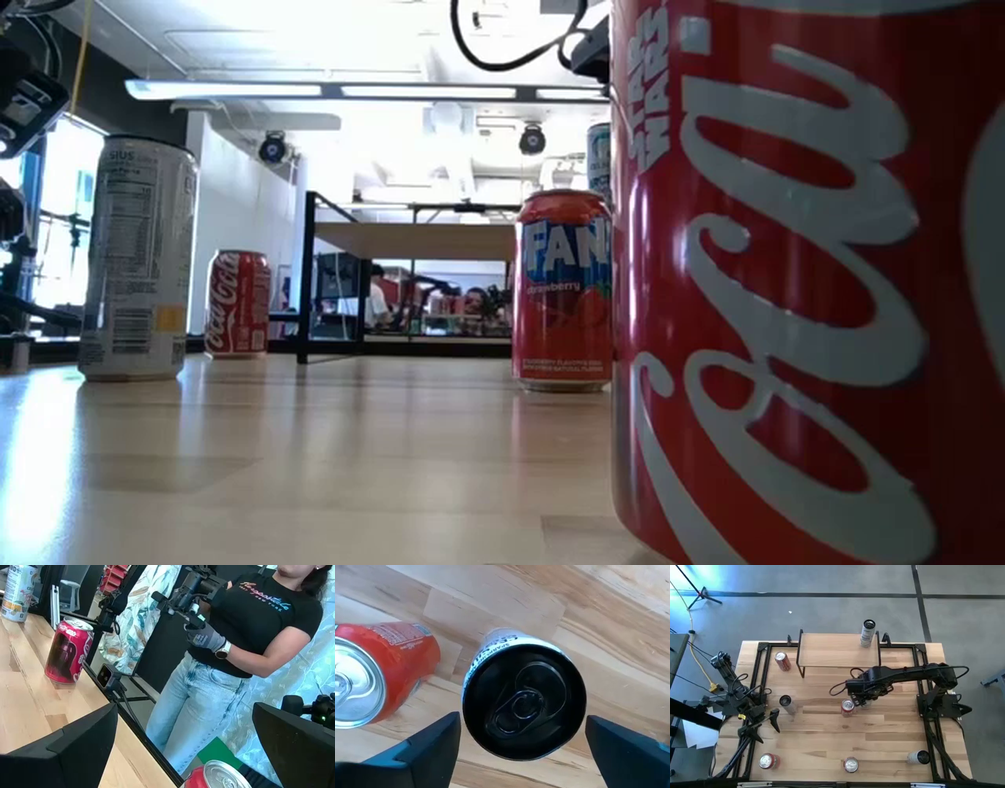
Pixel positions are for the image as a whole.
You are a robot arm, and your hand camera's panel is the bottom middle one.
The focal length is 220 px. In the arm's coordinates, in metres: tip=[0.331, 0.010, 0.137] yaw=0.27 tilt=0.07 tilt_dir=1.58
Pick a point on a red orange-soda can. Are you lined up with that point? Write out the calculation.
Red orange-soda can: pixel (353, 671)
Where the gripper would land: (528, 719)
Error right in the picture ≈ -0.098 m
Error up in the picture ≈ 0.021 m
Picture right, in the arm's axes = (cos(yaw), sin(yaw)) = (cos(0.27), sin(0.27)) = (0.964, 0.267)
Picture up, in the arm's axes = (-sin(yaw), cos(yaw)) = (-0.267, 0.964)
Move = error right × picture right + error up × picture up = -0.098 × (0.964, 0.267) + 0.021 × (-0.267, 0.964) = (-0.100, -0.006) m
New position = tip + move = (0.331, 0.010) + (-0.100, -0.006) = (0.231, 0.004) m
Length of the move = √((-0.100)² + (-0.006)²) = 0.100 m
Lined up (within 0.02 m)? 0.100 ≥ 0.02, so no
